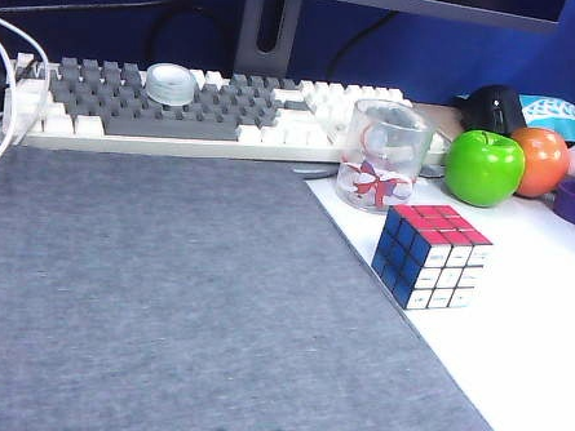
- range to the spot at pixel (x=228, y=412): 28 centimeters
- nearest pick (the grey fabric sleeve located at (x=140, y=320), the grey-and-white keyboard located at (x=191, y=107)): the grey fabric sleeve
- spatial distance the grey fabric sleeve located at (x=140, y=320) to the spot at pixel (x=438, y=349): 20 centimeters
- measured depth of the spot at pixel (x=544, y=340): 43 centimeters
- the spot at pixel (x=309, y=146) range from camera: 57 centimeters
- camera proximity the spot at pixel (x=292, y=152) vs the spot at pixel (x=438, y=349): the spot at pixel (x=438, y=349)
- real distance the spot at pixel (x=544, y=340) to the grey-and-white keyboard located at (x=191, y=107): 37 centimeters
